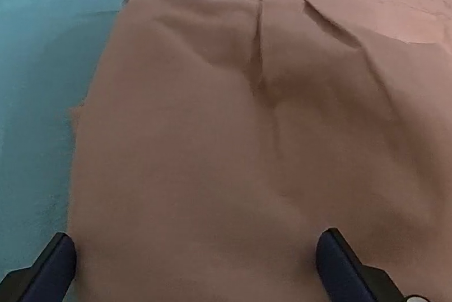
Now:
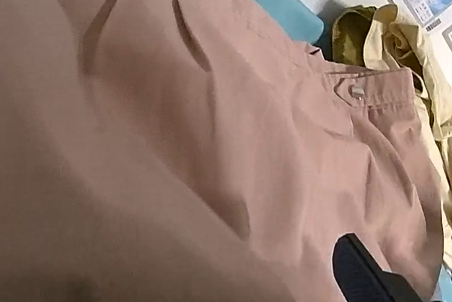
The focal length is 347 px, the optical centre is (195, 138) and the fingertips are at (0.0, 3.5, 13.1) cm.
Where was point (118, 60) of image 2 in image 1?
[286, 84]
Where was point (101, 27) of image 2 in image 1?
[261, 65]
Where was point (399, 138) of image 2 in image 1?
out of view
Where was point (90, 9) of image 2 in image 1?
[244, 54]
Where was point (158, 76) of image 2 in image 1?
[324, 80]
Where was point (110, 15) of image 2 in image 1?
[262, 51]
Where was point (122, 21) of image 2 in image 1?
[273, 50]
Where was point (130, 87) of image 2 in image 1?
[307, 100]
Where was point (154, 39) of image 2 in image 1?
[305, 51]
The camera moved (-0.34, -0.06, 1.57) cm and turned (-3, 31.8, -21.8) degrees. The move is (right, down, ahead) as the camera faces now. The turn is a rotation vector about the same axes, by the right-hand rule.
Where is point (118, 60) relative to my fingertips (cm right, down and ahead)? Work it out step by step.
Same point in image 1: (286, 84)
Lens distortion: small
Corrected for the turn = (286, 84) rotated by (3, -31.8, 21.8) degrees = (111, 66)
Shift in x = 111 - 118 = -7 px, too small to triangulate
Depth by eye ≈ 13.5 cm
Right of the camera = (x - centre x) * depth / focal length = (118 - 195) * 13.5 / 347 = -3.0 cm
Down from the camera = (y - centre y) * depth / focal length = (60 - 138) * 13.5 / 347 = -3.0 cm
From the fingertips = (right, down, depth) - fingertips = (-3.0, -3.0, 13.5) - (0.0, 3.5, 13.1) = (-3.0, -6.5, 0.4) cm
Would the fingertips close on that exact spot? no
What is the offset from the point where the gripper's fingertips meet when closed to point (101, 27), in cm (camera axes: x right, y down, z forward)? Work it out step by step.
Same point in image 1: (261, 65)
Lens distortion: too large to triangulate
Depth by eye ≈ 13.9 cm
Right of the camera ≈ -4.0 cm
Down from the camera ≈ -4.7 cm
From the fingertips = (right, down, depth) - fingertips = (-4.0, -4.7, 13.9) - (0.0, 3.5, 13.1) = (-4.0, -8.2, 0.8) cm
Would the fingertips close on that exact spot? no
